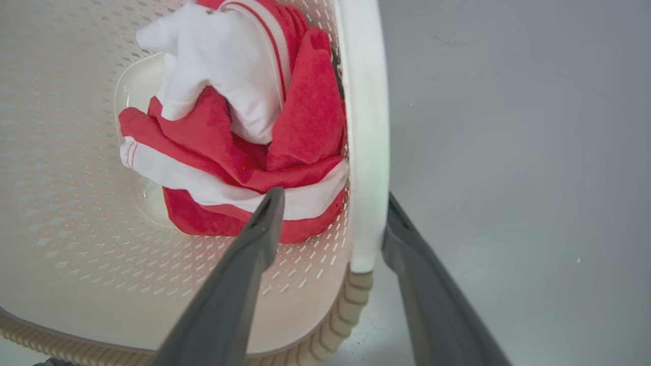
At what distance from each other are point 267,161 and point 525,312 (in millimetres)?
295

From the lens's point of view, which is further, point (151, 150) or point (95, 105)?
point (95, 105)

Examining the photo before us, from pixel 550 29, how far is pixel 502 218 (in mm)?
168

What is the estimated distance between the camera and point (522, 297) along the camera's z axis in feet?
0.798

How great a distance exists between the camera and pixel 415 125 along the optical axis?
236 millimetres

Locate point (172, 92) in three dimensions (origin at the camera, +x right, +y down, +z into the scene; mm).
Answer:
(-106, -63, 176)

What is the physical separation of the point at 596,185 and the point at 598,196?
1.1 centimetres

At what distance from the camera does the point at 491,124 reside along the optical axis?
22.3 cm

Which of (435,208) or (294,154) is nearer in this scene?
(294,154)

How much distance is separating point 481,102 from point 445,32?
0.070 meters

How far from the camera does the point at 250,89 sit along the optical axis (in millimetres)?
175

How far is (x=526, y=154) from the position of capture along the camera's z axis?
0.722ft

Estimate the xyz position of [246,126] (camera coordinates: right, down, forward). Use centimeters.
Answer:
(-5.7, -4.1, 18.8)

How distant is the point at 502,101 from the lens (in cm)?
21.8

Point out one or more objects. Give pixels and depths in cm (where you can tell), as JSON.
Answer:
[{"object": "handle", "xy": [363, 101]}, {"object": "basket", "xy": [76, 203], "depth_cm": 25.3}]

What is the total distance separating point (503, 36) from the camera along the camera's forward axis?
20.9cm

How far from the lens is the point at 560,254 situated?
22.9cm
